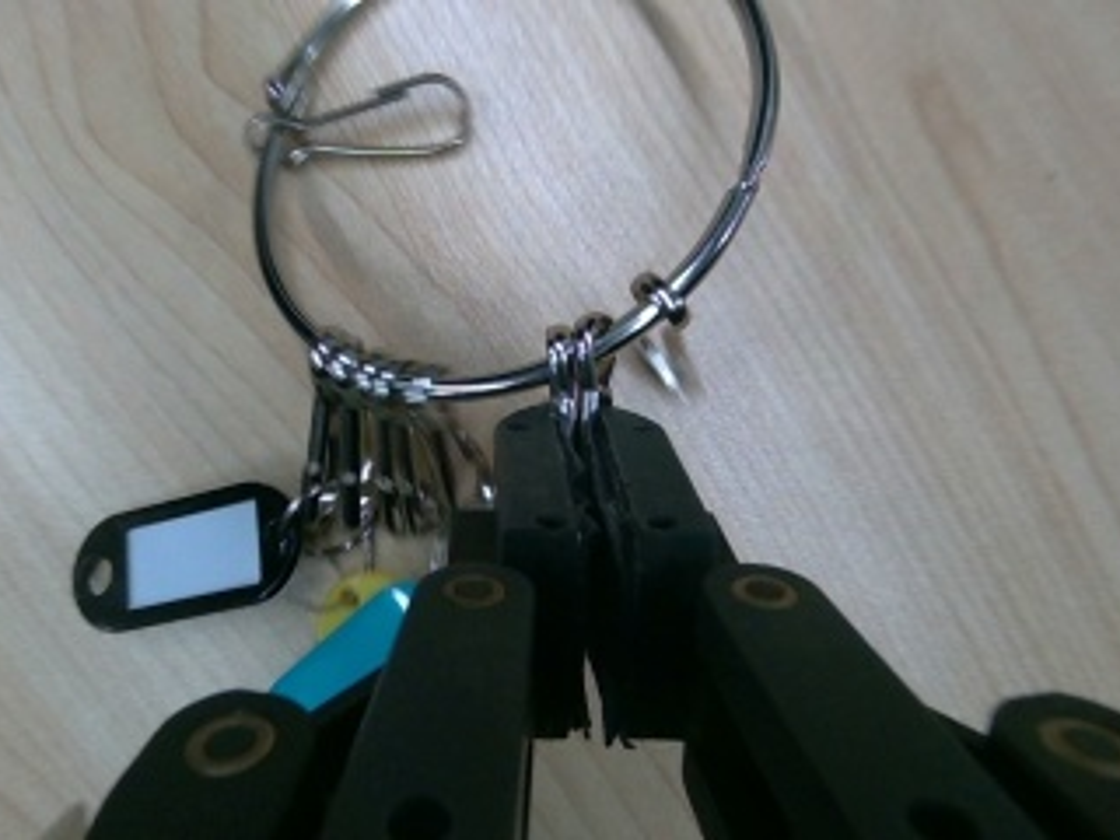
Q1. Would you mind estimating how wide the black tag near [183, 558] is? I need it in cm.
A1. 2.1 cm

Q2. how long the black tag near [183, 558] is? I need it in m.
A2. 0.042 m

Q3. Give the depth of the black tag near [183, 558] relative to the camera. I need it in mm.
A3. 135 mm

